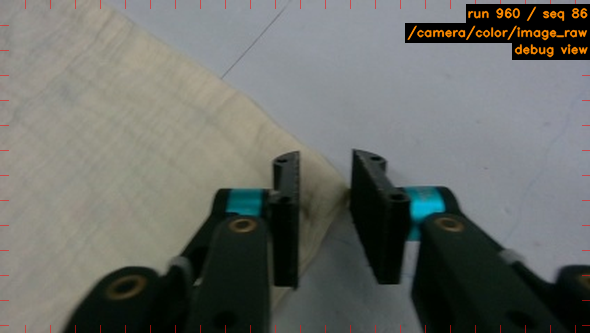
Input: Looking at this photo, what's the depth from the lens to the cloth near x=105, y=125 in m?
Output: 0.141 m
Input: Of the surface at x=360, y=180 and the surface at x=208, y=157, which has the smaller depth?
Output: the surface at x=360, y=180
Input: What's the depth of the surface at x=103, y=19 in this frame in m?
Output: 0.171 m
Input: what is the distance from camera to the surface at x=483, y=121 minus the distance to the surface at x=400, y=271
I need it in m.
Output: 0.039 m
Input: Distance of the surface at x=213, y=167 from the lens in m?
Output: 0.124 m
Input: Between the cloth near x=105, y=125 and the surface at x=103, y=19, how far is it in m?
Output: 0.074 m
